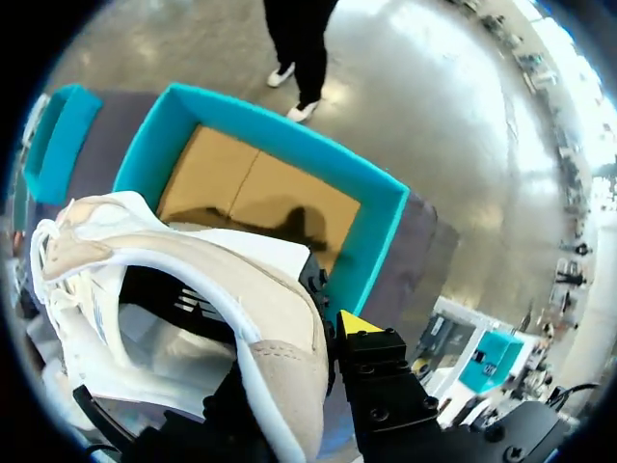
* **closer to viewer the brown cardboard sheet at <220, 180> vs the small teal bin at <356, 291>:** small teal bin
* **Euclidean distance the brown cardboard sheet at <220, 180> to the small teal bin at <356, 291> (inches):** 11
